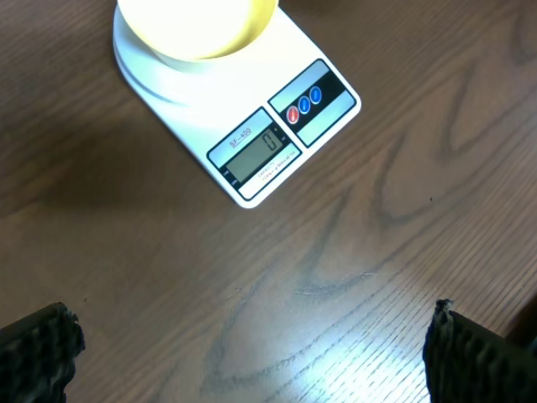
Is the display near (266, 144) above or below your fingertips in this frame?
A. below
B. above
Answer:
B
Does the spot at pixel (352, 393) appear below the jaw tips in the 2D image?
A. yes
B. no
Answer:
A
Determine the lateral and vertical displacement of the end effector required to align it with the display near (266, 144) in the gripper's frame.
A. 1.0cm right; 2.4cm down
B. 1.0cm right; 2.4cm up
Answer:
A
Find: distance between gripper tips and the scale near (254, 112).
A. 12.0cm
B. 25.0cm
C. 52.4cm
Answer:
B
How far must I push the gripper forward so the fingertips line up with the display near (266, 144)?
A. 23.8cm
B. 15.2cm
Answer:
A
